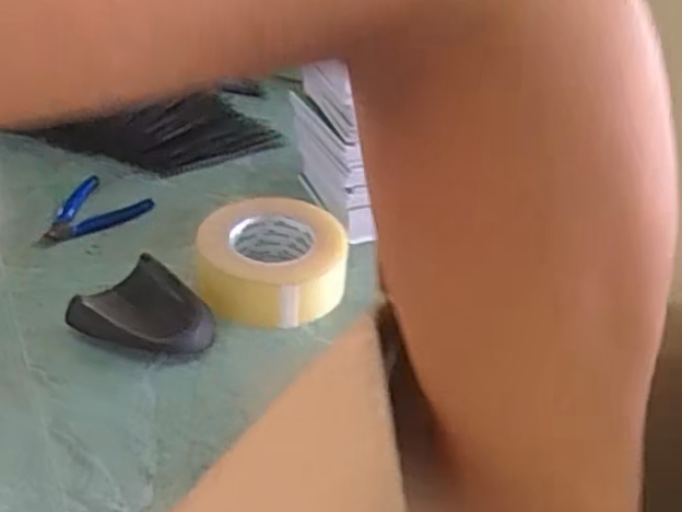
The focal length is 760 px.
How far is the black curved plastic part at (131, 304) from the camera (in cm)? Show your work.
Edges: (71, 298), (214, 339)
Physical size ≈ 12.3 cm
Size in pixels = sqrt((214 - 71)^2 + (339 - 298)^2) = 149 px
Depth = focal length * physical size / size in pixels = 760 * 12.3 / 149 = 62.7 cm
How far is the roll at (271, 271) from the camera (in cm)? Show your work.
Edges: (195, 262), (347, 262)
Physical size ≈ 13.6 cm
Size in pixels = 347 - 195 = 152 px
Depth = focal length * physical size / size in pixels = 760 * 13.6 / 152 = 68.0 cm
